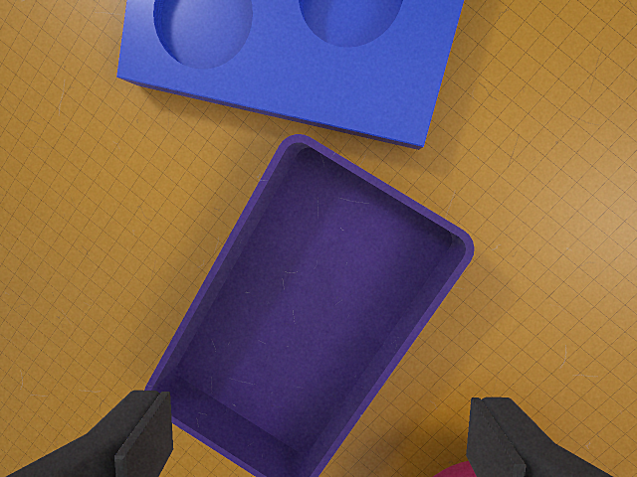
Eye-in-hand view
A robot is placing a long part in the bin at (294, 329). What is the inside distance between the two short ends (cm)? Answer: 14
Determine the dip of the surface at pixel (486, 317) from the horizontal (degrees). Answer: 0
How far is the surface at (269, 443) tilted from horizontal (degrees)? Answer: 90
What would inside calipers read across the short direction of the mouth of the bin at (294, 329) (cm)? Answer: 8
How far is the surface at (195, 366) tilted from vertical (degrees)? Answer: 90
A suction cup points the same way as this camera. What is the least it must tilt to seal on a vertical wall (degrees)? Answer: 79
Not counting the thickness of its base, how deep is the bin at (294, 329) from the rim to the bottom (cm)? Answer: 3
